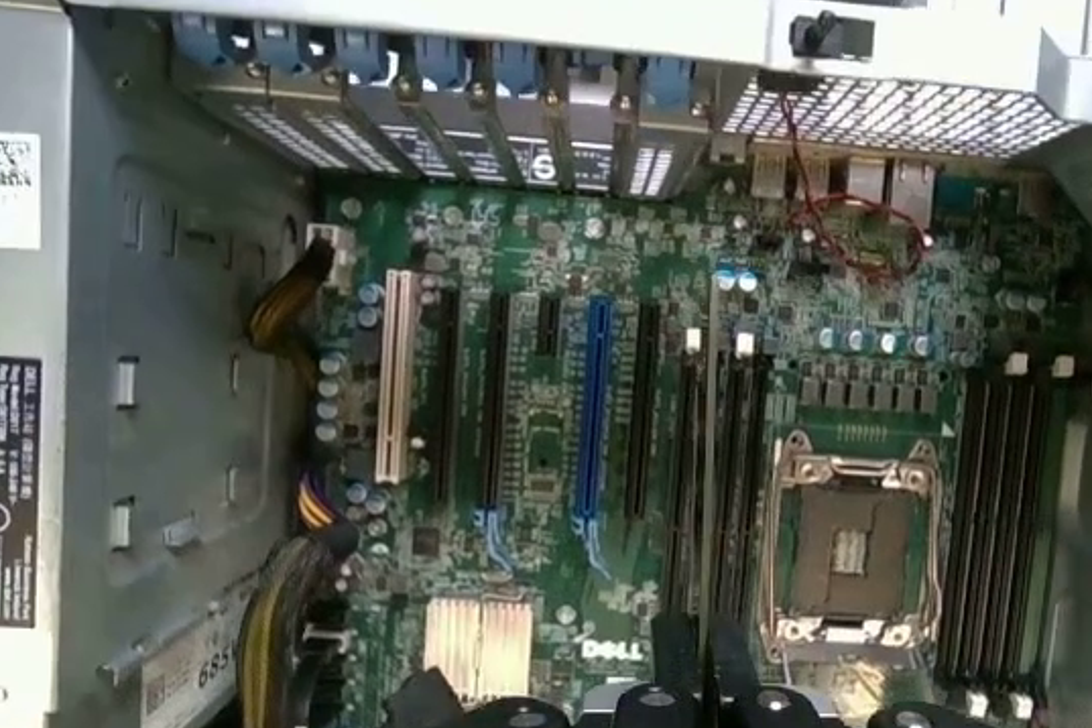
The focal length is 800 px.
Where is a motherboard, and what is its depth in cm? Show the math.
Location: (602, 411)
Opposite edges: (313, 462), (957, 443)
Apparent size = sqrt((957 - 313)^2 + (462 - 443)^2) = 644 px
True size ≈ 27.7 cm
Depth = focal length * true size / apparent size = 800 * 27.7 / 644 = 34.4 cm
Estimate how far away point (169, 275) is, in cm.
23.1
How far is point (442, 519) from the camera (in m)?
0.341
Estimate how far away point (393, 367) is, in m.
0.323
